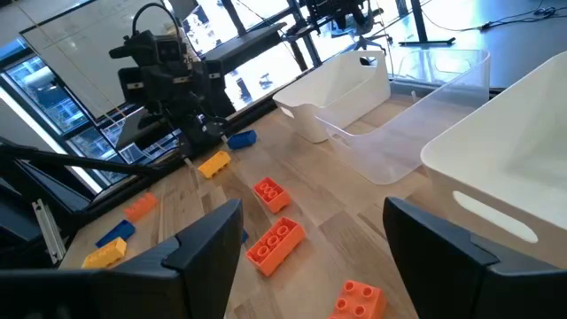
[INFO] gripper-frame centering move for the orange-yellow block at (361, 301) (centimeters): 4.7 right, then 12.9 down
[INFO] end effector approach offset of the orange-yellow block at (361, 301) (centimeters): 7.8
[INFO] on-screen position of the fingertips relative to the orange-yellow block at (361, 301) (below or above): above
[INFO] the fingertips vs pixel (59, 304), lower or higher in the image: higher
